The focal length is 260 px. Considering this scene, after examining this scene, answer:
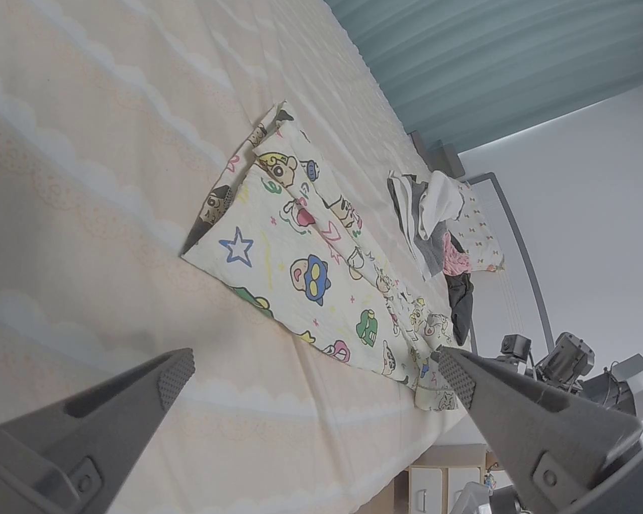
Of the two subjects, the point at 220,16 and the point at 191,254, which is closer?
the point at 191,254

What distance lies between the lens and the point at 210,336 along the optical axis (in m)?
0.150

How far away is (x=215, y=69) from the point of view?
19.4 centimetres

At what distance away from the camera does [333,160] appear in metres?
0.376

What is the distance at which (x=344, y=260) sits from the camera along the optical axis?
28.0 cm

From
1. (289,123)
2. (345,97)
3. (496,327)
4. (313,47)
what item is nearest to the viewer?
(289,123)

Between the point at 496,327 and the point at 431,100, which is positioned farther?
the point at 431,100

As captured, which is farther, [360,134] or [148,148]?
[360,134]

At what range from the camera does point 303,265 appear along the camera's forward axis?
0.218 metres

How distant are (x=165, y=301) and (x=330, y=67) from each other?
0.617 m

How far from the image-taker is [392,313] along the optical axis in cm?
36.0

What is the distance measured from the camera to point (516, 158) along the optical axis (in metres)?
1.588

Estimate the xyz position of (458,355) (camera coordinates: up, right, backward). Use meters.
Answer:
(-0.037, 0.050, -0.087)

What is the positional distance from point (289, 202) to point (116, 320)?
0.157 meters

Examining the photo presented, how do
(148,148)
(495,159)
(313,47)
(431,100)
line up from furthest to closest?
(495,159) > (431,100) > (313,47) > (148,148)

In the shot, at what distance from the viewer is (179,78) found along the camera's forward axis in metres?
0.162

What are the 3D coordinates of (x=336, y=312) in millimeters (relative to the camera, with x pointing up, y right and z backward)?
(-55, 14, -257)

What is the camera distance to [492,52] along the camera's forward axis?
3.561 feet

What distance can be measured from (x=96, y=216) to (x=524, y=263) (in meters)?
1.829

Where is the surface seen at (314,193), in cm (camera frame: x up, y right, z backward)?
(6.0, -0.7, -23.8)

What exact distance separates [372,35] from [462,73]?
63.7 centimetres

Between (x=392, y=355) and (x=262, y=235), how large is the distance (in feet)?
0.887

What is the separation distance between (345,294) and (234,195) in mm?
151
